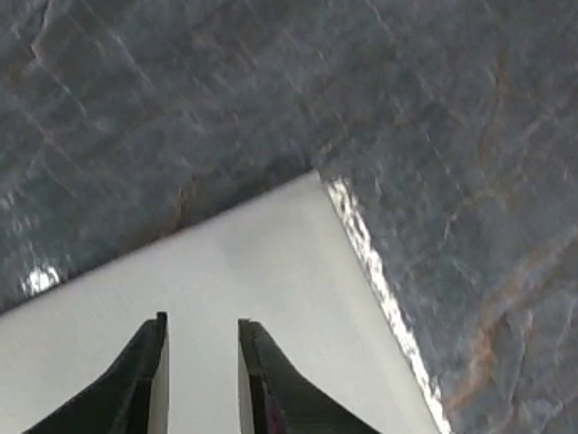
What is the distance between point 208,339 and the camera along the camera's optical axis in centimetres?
21.0

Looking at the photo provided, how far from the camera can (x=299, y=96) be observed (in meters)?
0.199

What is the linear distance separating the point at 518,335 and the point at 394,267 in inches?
1.80

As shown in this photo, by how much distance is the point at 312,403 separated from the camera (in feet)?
0.316

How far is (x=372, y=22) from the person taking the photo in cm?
19.7

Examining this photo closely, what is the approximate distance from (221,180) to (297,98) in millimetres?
33

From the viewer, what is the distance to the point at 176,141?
0.655ft

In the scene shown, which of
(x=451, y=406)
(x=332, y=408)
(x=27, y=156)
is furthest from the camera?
(x=451, y=406)

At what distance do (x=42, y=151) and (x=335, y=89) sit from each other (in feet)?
0.301

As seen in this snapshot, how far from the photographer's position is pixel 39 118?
0.196m

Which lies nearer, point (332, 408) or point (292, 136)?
point (332, 408)

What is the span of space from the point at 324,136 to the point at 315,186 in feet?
0.050

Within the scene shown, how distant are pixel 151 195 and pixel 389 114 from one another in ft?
0.250

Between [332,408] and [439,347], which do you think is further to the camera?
[439,347]

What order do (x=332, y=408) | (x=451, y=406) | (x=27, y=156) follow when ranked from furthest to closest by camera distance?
1. (x=451, y=406)
2. (x=27, y=156)
3. (x=332, y=408)

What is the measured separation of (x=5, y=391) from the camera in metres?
0.210

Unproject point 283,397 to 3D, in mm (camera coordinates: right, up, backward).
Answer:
(-1, -27, -98)

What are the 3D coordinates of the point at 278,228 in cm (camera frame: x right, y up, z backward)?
(-0.4, -0.4, -20.5)

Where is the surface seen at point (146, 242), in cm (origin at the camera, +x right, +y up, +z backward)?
(-4.5, -0.8, -20.4)

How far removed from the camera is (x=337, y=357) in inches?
8.40

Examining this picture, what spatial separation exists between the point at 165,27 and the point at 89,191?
0.055 metres

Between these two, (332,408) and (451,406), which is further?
(451,406)

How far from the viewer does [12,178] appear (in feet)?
0.652
